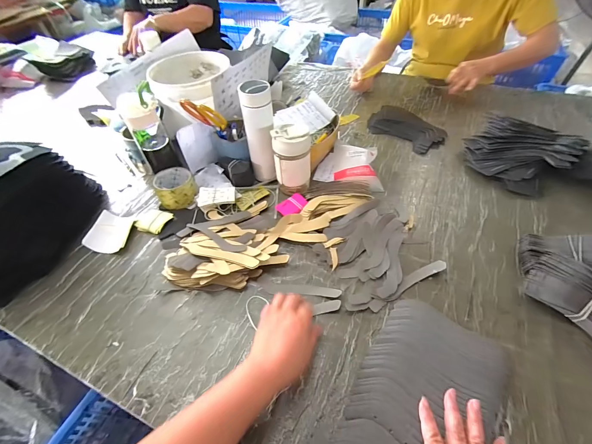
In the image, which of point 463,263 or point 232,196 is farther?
point 232,196

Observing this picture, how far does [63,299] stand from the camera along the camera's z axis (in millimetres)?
511

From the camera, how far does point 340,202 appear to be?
617 mm

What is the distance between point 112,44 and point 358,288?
160.6 cm

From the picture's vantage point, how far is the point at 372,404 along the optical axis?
0.375 metres

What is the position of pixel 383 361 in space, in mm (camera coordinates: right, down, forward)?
(127, 204, 404)

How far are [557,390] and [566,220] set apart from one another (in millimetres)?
378

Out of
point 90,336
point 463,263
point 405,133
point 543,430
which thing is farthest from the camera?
point 405,133

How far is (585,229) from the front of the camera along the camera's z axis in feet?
1.865

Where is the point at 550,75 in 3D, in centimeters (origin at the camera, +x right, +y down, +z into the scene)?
(169.4, -97.7, 184.3)

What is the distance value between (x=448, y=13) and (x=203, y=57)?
2.711 feet

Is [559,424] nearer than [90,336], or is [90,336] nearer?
[559,424]

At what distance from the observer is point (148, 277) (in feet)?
1.765

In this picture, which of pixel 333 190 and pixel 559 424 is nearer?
pixel 559 424

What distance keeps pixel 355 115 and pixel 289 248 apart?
1.773 ft

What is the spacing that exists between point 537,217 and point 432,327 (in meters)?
0.394

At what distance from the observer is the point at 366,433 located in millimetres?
353

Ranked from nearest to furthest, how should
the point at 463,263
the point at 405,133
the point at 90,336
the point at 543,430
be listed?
the point at 543,430 → the point at 90,336 → the point at 463,263 → the point at 405,133

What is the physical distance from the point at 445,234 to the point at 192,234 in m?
0.525

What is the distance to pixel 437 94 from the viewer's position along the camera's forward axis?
37.12 inches

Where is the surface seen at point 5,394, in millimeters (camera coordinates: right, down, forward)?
(-633, 375, 602)

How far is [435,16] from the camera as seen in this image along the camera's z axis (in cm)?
95.4

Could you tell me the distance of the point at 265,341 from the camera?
0.376 meters
